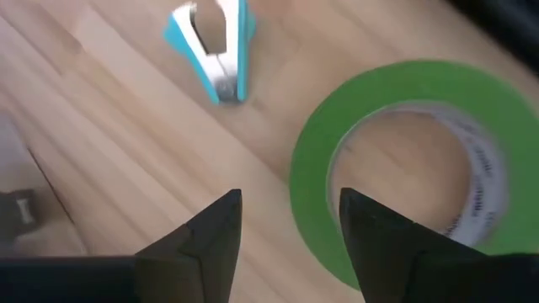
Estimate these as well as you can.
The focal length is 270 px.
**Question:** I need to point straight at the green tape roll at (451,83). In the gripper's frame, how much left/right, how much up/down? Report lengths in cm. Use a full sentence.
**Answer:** To line the gripper up with the green tape roll at (451,83) in its own frame, it should move 7.5cm right and 4.2cm up.

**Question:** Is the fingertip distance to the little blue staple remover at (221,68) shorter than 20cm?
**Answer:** yep

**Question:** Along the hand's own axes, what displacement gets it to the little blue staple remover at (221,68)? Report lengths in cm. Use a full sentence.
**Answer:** In the end effector's own frame, reaching the little blue staple remover at (221,68) takes a move of 3.6cm left, 4.6cm up and 6.2cm forward.

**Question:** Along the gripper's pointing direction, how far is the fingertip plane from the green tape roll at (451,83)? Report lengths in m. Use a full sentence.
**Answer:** Ignoring sideways offset, the green tape roll at (451,83) is ahead of the fingertips along the gripper's axis by 0.032m.

